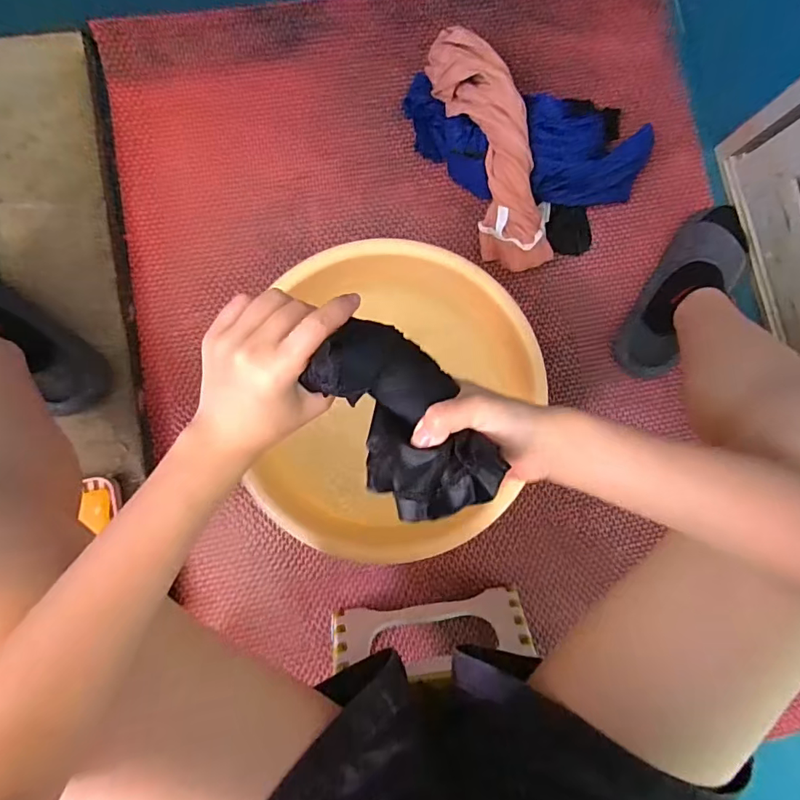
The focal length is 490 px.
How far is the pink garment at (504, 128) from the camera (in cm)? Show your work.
Endpoints: (453, 26), (529, 270)
True size ≈ 34.5 cm
Size in the image = √((529 - 453)² + (270 - 26)²) = 256 px
Distance from the camera = focal length × true size / size in the image = 490 × 34.5 / 256 = 66.0 cm
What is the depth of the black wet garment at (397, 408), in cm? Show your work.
Endpoints: (342, 324), (461, 510)
True size ≈ 13.9 cm
Size in the image = √((461 - 342)² + (510 - 324)²) = 221 px
Distance from the camera = focal length × true size / size in the image = 490 × 13.9 / 221 = 30.8 cm
